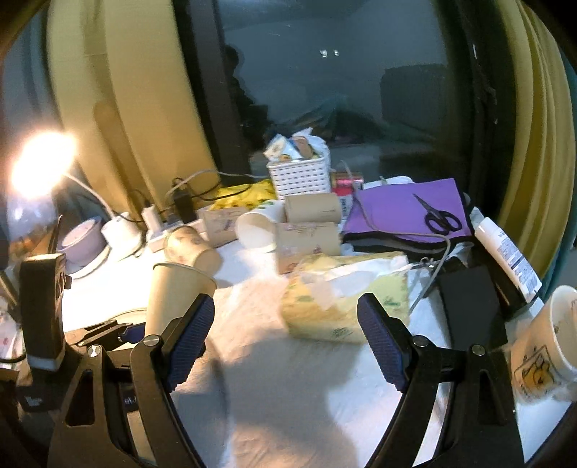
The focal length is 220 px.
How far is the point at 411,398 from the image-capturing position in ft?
0.14

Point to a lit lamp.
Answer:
(39, 162)

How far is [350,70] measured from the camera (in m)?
0.44

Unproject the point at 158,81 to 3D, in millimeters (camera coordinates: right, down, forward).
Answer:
(-246, -296, 298)

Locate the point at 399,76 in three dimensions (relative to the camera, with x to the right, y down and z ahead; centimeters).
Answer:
(33.6, -46.9, 46.6)

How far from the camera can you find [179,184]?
1.326 feet

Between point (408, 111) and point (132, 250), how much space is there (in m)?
0.86

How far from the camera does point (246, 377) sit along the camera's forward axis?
18.7cm

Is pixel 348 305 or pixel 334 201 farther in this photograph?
pixel 334 201

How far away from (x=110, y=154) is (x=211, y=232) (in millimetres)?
320

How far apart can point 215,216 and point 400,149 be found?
582 mm

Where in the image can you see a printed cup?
(545, 346)

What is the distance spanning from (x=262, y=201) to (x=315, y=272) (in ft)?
0.77

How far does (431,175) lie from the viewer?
669mm

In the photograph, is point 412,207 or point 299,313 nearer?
point 299,313

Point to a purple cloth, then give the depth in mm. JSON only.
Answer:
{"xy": [407, 212], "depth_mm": 306}

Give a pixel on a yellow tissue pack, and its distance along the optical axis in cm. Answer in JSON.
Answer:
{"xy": [343, 299], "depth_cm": 18.2}

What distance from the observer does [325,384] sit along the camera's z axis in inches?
6.60

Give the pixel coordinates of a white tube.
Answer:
[505, 252]

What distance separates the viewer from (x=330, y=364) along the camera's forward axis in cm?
18.4

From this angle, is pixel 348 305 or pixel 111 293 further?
pixel 111 293

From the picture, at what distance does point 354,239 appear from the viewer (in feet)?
0.98
